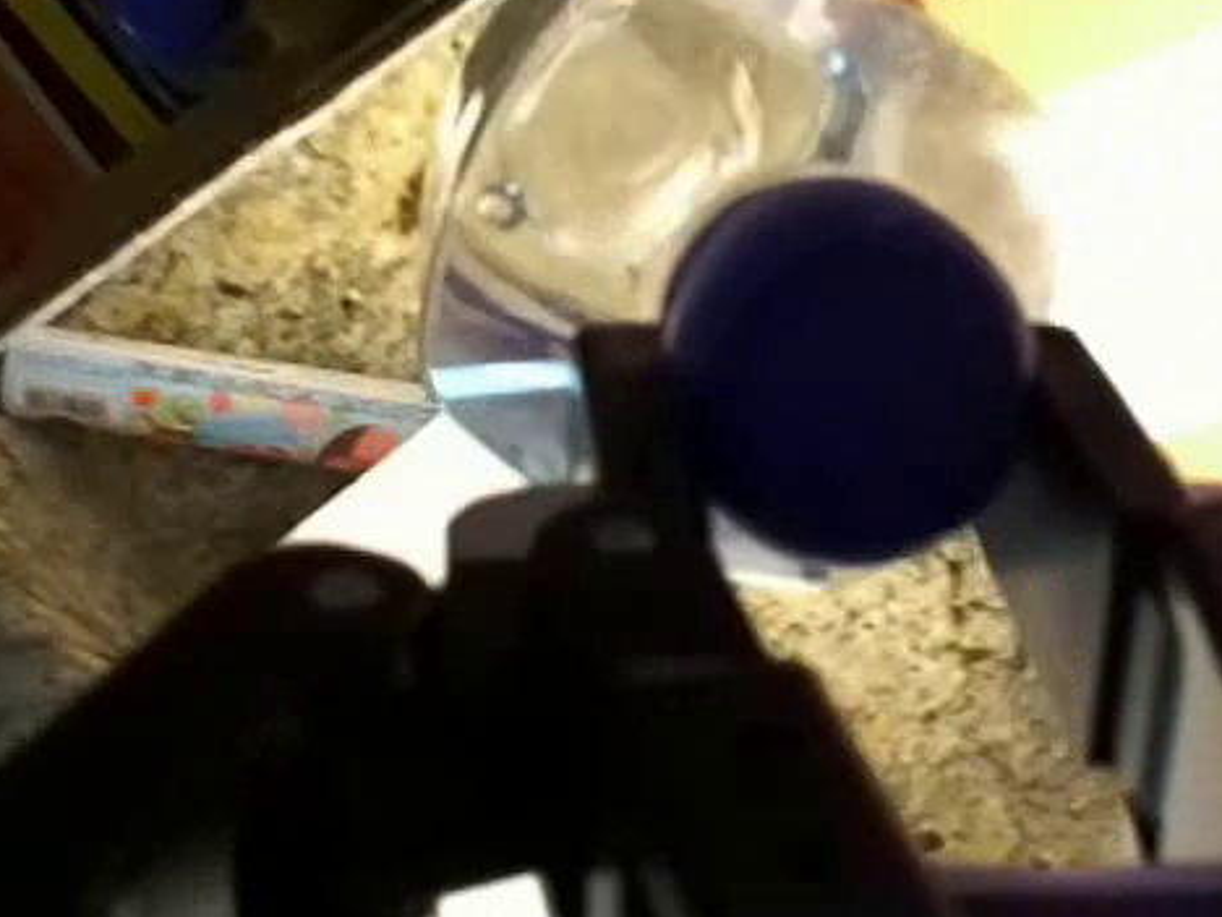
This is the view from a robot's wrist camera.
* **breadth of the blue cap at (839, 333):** 29 mm
